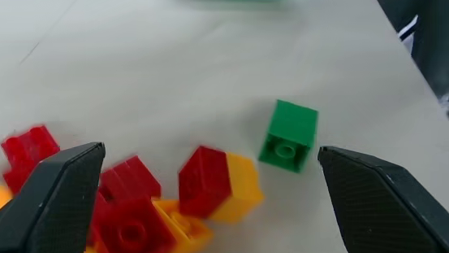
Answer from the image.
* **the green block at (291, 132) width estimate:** 29 mm
